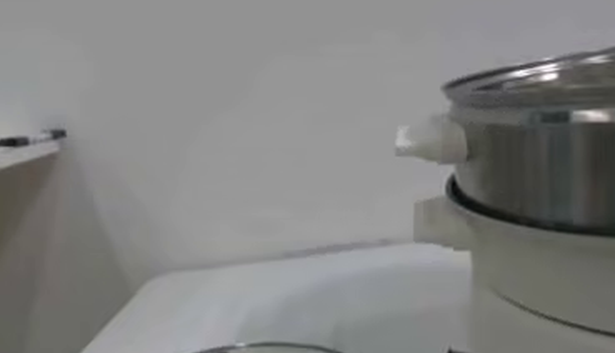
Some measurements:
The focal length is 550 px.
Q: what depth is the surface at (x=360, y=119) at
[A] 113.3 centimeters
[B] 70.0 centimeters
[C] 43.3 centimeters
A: [B]
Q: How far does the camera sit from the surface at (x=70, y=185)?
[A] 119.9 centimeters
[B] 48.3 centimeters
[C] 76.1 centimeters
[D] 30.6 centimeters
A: [C]
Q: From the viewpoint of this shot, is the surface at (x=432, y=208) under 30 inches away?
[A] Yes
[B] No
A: [A]
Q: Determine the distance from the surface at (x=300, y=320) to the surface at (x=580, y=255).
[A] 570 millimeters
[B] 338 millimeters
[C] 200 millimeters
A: [B]
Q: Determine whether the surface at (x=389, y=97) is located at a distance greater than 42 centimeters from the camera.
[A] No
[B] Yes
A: [B]
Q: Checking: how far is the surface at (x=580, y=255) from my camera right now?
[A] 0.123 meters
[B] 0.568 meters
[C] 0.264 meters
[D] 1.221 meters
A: [C]
